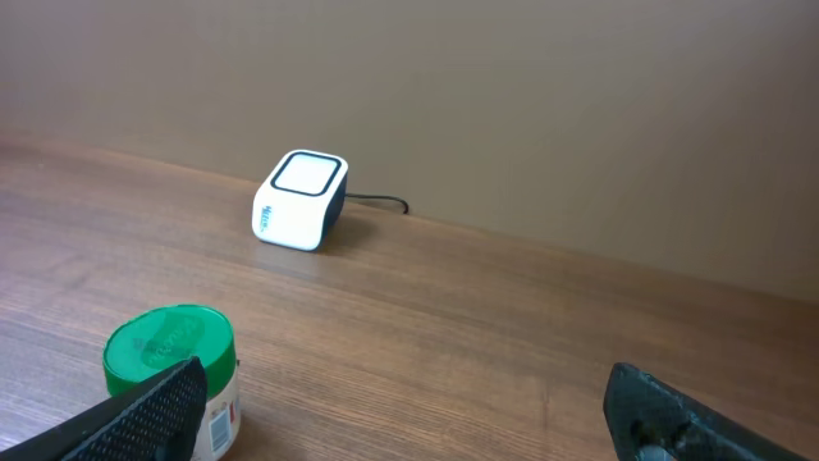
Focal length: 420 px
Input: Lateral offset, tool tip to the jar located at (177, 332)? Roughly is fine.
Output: The sideways correction needed to align the end effector with the jar located at (177, 332) is 13 centimetres left.
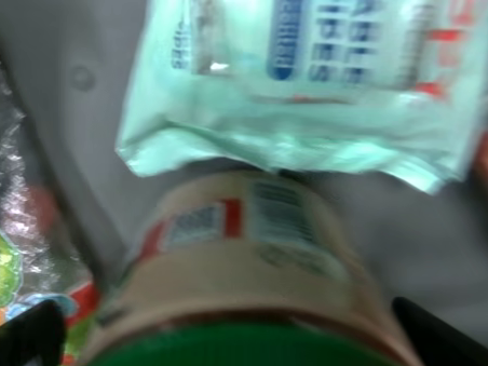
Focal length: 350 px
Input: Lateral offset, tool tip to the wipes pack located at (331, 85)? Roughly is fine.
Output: The sideways correction needed to align the end effector with the wipes pack located at (331, 85) is 2 centimetres right.
